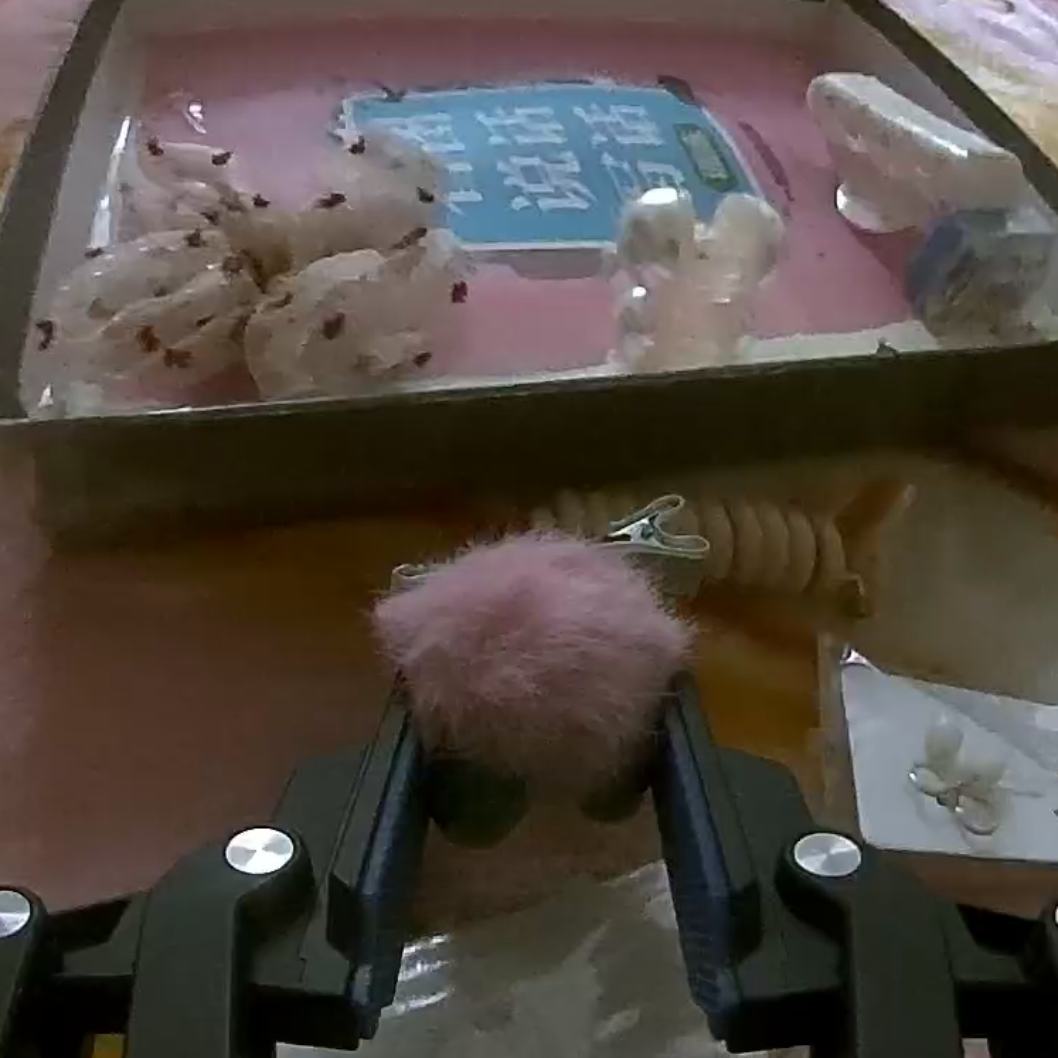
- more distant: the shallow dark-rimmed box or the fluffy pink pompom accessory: shallow dark-rimmed box
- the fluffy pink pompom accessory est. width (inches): 1.5
